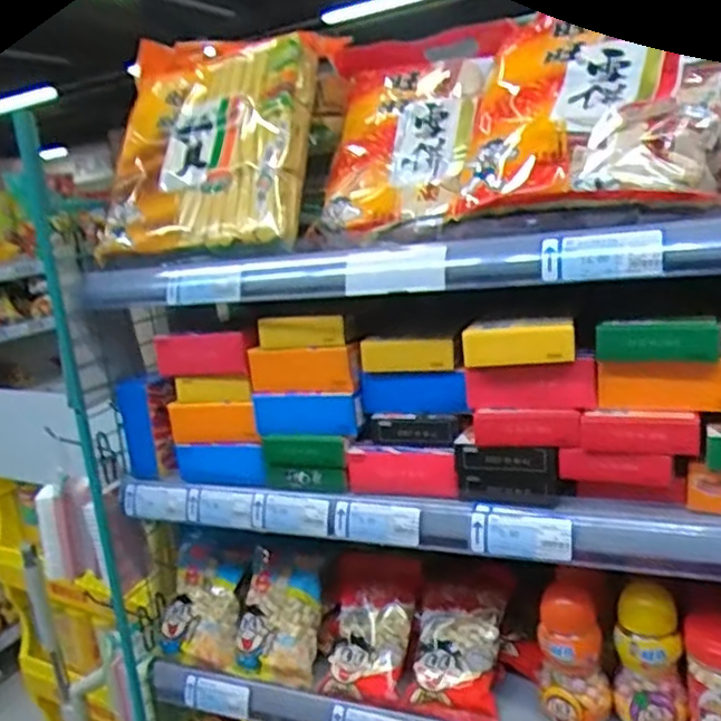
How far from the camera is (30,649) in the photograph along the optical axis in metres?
1.572

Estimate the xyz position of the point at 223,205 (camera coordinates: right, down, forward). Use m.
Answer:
(-0.147, -0.166, 0.760)

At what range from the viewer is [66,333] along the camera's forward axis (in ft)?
2.681

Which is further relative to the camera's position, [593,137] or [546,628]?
[546,628]

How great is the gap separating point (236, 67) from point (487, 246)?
39.0cm

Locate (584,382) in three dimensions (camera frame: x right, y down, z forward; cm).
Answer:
(19.8, 1.9, 62.7)

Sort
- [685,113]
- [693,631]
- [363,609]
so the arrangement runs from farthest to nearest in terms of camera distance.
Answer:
[363,609] > [693,631] > [685,113]

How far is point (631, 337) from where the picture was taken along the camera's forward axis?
59.0cm

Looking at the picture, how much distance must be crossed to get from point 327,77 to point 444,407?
0.399 metres

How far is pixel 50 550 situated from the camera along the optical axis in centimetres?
96.6

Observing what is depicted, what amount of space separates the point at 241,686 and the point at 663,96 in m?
0.790

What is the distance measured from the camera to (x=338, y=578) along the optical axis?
0.891 m

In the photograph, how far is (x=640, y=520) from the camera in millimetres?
619

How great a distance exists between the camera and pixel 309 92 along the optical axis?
2.557 ft

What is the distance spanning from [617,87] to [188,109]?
472 mm

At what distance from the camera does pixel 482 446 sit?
65.8cm

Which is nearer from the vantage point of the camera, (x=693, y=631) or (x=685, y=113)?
(x=685, y=113)

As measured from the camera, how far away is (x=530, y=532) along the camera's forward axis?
2.131 ft

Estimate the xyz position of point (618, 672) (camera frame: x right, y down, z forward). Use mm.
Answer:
(264, 319, 725)

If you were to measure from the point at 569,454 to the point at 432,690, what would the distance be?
33.0 cm

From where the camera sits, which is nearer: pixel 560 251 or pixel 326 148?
pixel 560 251

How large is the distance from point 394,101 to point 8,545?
1352mm

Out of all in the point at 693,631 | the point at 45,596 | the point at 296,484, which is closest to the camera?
the point at 693,631
